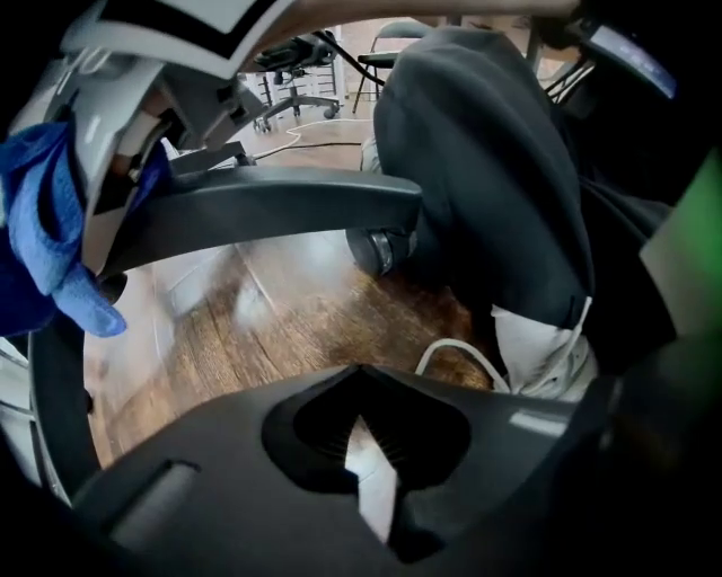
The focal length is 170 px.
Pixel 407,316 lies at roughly 15.8 centimeters from the camera.
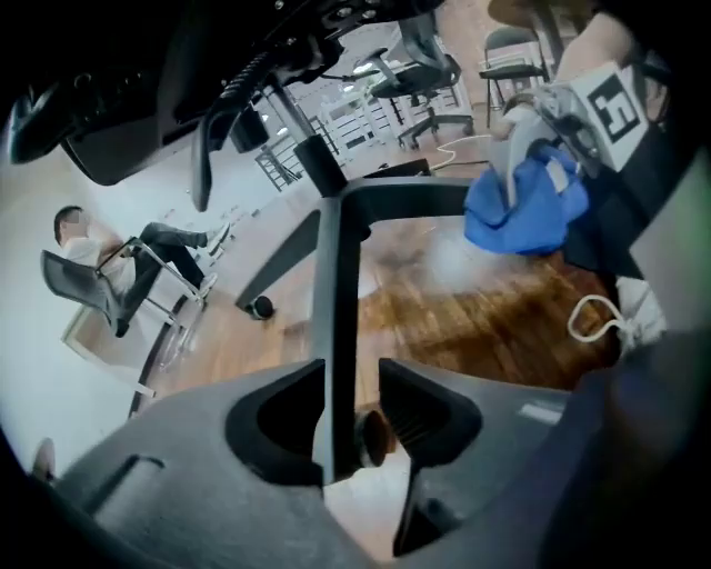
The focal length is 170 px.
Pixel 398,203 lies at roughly 22.4 centimeters from the camera.
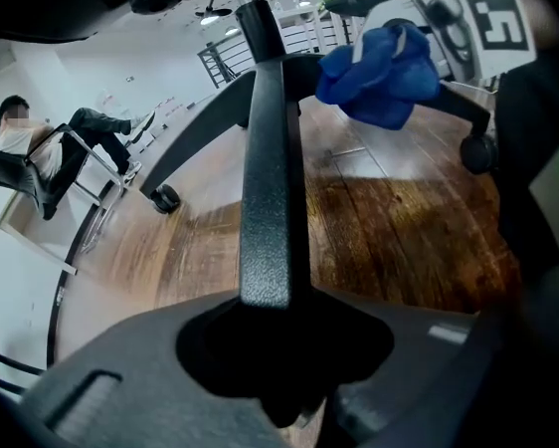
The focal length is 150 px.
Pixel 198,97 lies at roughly 237.3 centimeters from the camera.
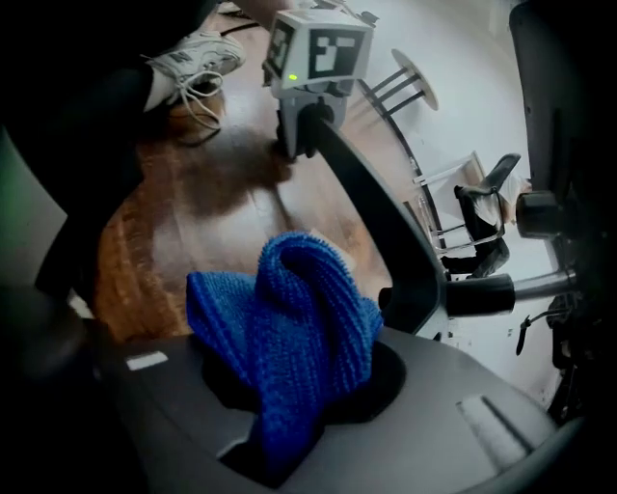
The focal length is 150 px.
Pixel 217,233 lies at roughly 15.5 centimeters from the camera.
